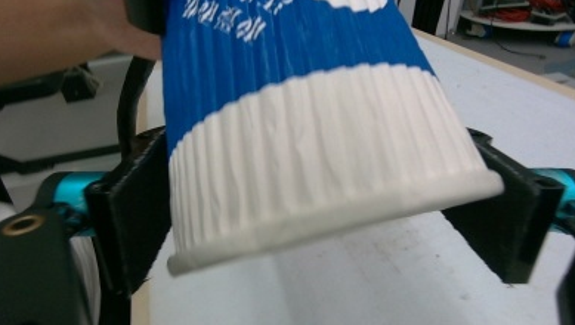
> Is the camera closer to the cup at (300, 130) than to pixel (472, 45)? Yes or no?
Yes.
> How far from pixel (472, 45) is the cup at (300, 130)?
3.04 meters.
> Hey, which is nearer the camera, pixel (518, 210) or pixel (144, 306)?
Pixel (518, 210).
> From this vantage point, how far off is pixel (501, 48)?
2.48 meters.
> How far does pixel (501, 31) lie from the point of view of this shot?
2.76 meters.
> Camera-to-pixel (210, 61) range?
0.08 meters.
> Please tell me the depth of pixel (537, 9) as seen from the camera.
2.50 meters.
